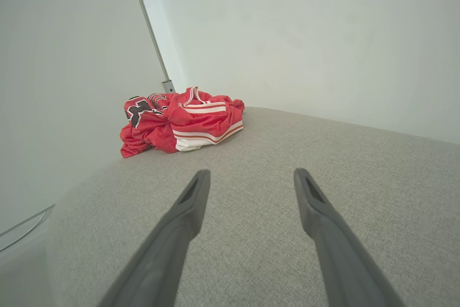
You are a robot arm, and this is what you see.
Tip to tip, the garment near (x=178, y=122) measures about ten inches.
